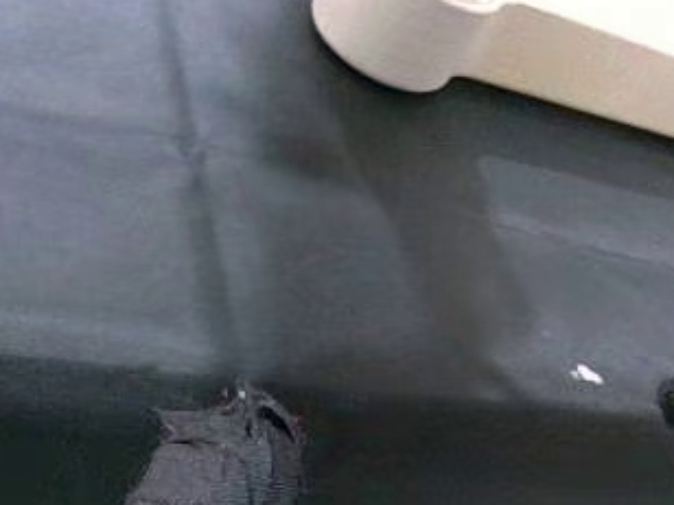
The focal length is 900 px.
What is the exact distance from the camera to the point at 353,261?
0.766 feet

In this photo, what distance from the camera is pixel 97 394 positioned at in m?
0.179

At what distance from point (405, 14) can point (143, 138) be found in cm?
9.6

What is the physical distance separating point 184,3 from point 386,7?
6.0 cm

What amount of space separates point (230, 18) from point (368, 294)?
0.349 ft

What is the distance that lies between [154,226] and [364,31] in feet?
0.361

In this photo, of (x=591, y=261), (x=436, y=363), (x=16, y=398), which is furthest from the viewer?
(x=591, y=261)

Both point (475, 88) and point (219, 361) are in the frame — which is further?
point (475, 88)

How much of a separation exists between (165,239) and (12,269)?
0.036 meters

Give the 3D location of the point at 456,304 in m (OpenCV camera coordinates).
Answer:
(0.032, 0.014, 0.239)

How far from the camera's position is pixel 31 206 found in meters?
0.199

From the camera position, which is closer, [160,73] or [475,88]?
[160,73]

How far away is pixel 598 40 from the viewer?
324mm

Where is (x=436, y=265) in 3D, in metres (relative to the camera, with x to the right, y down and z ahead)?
(0.027, 0.004, 0.246)

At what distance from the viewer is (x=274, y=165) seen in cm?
24.6

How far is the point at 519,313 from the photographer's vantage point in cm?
24.8

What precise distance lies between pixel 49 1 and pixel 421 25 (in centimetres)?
10.6

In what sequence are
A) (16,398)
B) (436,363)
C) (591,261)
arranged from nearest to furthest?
(16,398)
(436,363)
(591,261)

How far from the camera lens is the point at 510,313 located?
0.247 metres

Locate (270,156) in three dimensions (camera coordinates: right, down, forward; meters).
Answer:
(-0.018, -0.026, 0.248)

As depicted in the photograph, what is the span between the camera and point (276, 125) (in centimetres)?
25.8

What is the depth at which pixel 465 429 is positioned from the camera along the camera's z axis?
0.218m

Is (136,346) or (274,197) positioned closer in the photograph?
(136,346)
